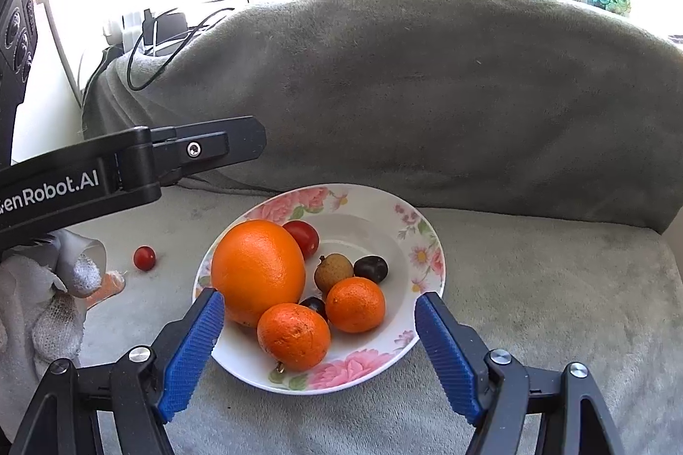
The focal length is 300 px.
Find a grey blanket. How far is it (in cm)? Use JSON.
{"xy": [499, 101], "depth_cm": 18.0}
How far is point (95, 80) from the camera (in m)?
0.328
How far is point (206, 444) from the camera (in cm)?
14.0
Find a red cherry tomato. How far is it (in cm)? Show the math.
Location: (305, 236)
Opposite edges: (294, 220), (315, 252)
Apparent size = √((315 - 294)² + (252 - 220)²) = 38 px
True size ≈ 3.1 cm
Depth = focal length · true size / apparent size = 300 · 3.1 / 38 = 24.5 cm
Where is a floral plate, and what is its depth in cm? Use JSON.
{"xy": [357, 220], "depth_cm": 24.9}
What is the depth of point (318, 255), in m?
0.244
